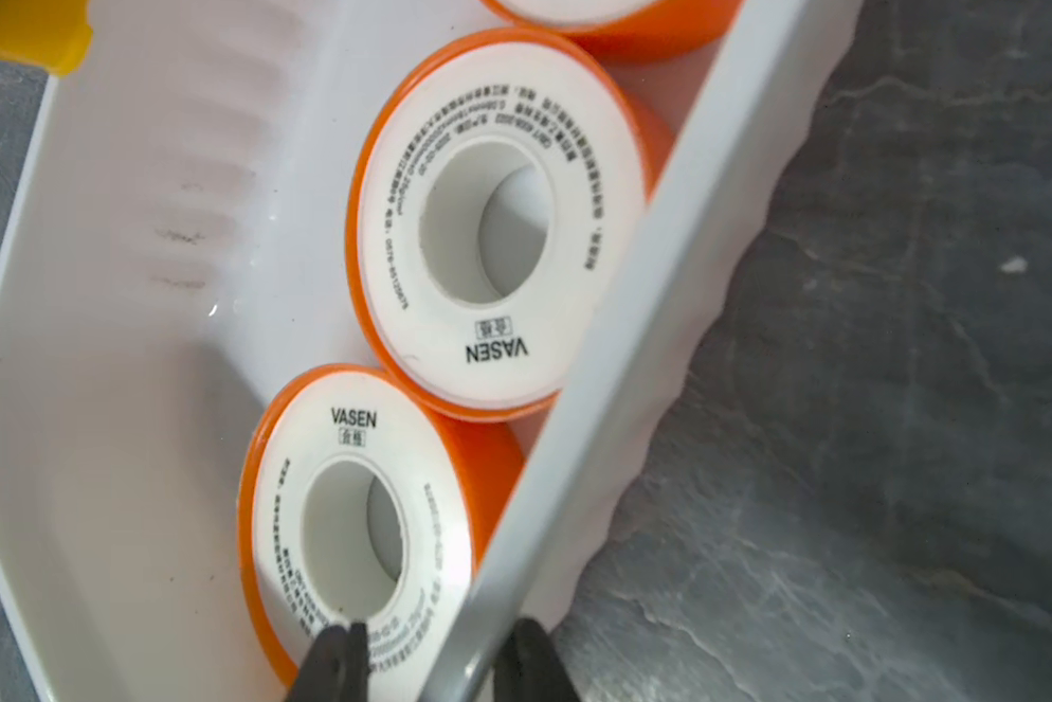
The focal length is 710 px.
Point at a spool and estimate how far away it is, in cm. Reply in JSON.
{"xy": [375, 488], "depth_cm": 15.8}
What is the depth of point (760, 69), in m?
0.074
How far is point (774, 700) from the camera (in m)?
0.125
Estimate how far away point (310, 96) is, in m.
0.206
